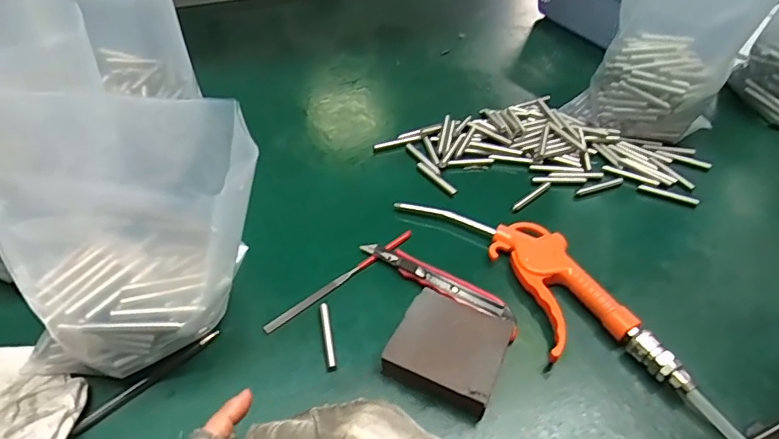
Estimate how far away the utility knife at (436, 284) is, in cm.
43.2
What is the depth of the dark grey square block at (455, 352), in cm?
38.1
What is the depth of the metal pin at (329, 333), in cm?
39.7
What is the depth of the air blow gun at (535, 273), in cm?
43.3
